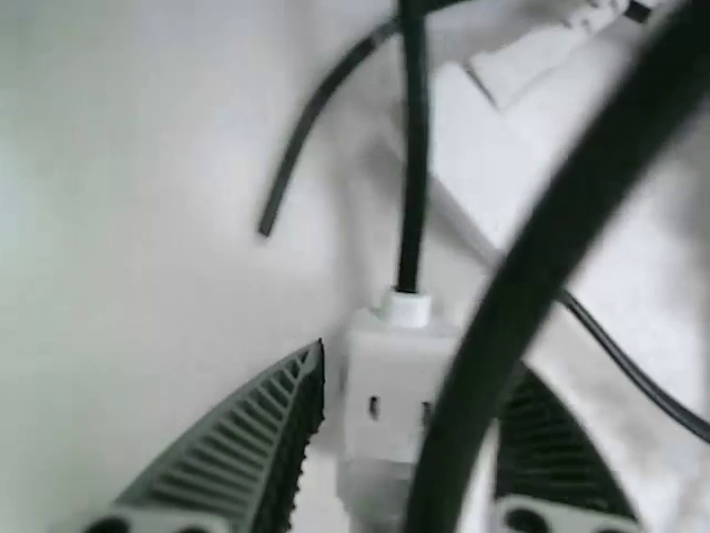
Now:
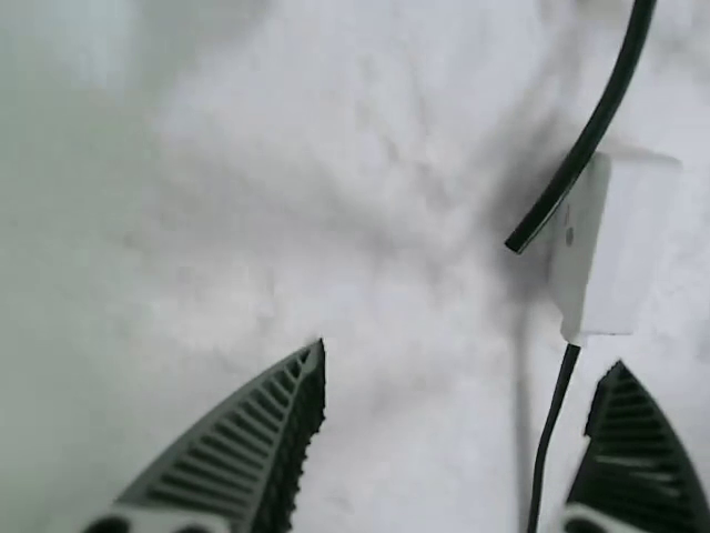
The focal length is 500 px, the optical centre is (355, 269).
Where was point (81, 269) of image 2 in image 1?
out of view
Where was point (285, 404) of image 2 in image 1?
on the gripper
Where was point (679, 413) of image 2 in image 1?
out of view
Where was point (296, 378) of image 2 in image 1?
on the gripper
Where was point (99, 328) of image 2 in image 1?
out of view
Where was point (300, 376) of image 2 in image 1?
on the gripper
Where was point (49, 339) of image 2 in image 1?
out of view
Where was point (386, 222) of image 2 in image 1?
out of view
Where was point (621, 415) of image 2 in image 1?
on the gripper
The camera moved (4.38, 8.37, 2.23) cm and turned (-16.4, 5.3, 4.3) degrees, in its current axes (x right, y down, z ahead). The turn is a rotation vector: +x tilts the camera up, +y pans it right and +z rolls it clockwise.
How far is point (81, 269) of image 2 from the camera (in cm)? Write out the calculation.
Match in image 1: out of view, so can't triangulate
Depth ≈ 16.7 cm
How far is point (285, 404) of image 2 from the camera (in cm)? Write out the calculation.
Match in image 1: it moves with the camera, so can't triangulate
Depth ≈ 10.5 cm
